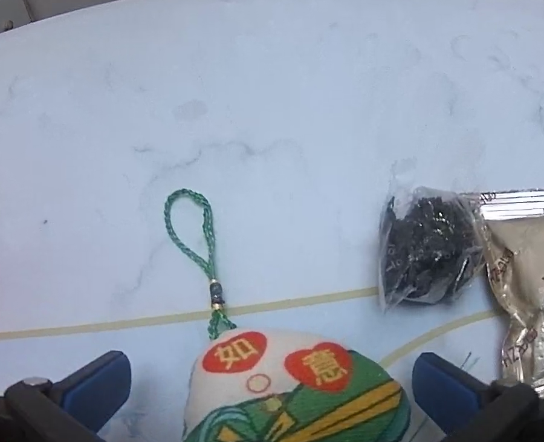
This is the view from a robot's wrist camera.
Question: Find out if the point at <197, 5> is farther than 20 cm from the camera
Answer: Yes

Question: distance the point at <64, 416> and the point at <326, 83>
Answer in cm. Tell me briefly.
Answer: About 24.0 cm apart.

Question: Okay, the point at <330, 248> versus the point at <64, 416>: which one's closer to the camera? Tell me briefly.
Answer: The point at <64, 416> sits closer.

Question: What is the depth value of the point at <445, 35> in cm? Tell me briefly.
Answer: 30.3 cm from the camera.

